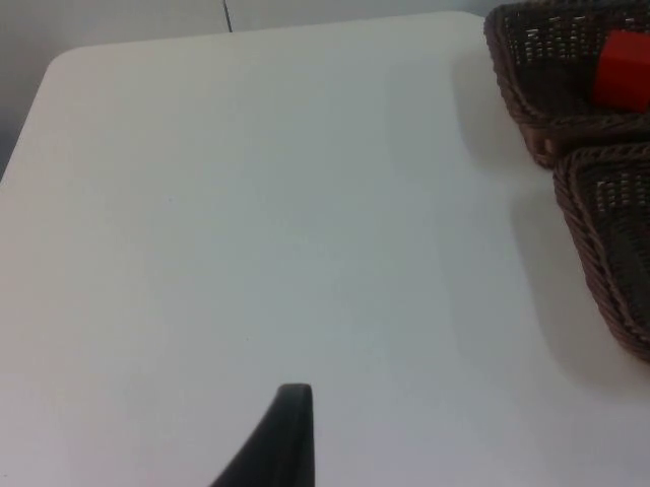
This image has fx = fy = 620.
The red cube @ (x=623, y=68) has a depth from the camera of 0.544 meters.
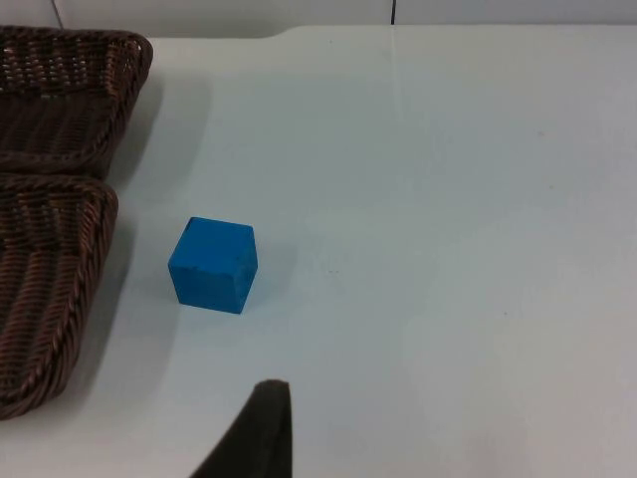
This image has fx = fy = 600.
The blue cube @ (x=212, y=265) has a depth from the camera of 0.434 meters.
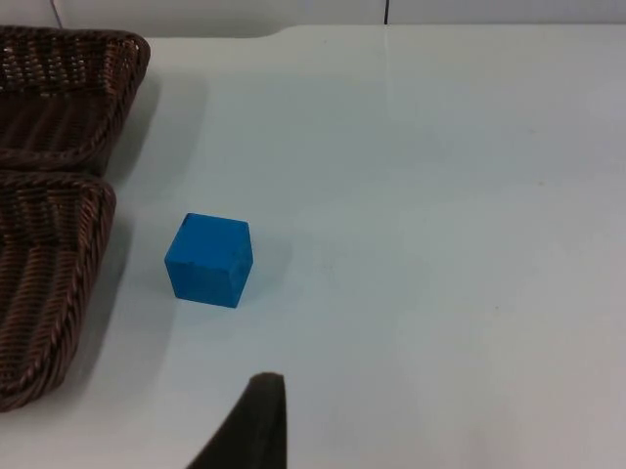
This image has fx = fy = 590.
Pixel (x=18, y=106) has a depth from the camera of 0.602 meters.
